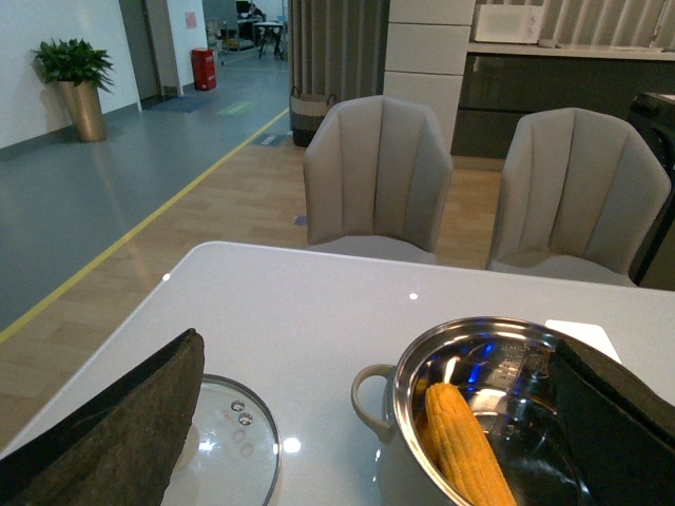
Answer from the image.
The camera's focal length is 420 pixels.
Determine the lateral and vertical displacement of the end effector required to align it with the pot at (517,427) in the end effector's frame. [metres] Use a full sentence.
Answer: Aligning the claw with the pot at (517,427) in the end effector's frame takes 0.186 m right and 0.312 m down.
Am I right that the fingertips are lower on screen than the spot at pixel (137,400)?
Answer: No.
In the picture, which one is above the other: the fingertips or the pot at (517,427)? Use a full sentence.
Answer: The fingertips appear above the pot at (517,427) in the picture.
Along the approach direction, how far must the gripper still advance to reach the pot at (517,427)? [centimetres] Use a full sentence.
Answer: Depth-wise, along the approach, the pot at (517,427) lies in front of the fingers by 22.1 cm.
